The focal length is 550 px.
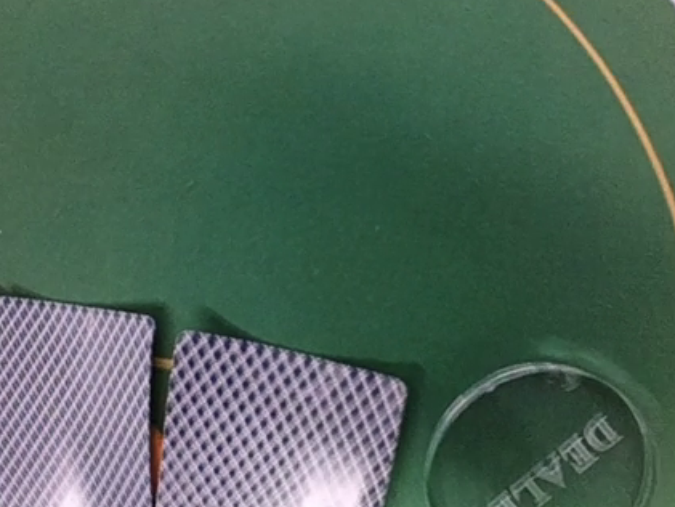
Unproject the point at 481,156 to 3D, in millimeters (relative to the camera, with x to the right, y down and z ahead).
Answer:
(37, -25, 136)

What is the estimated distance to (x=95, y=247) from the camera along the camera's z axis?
0.495ft

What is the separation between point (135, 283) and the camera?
0.15m

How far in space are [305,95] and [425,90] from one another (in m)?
0.03

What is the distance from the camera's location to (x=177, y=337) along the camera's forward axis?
140 millimetres

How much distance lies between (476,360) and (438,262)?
1.04 inches

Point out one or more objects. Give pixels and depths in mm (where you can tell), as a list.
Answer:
- clear dealer disc (541, 466)
- face-down card (271, 466): 136 mm
- green mat (375, 137): 141 mm

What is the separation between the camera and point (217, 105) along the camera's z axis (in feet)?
0.49

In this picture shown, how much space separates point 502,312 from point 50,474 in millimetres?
143

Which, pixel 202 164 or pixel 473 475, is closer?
pixel 473 475

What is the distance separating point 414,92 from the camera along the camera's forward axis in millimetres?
140

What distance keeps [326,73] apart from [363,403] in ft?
0.29

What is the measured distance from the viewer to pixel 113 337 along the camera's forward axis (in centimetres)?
14.5

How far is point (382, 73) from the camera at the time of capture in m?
0.14

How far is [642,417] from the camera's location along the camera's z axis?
0.12m

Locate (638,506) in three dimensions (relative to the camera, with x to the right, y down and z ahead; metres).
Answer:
(0.080, 0.068, 0.120)
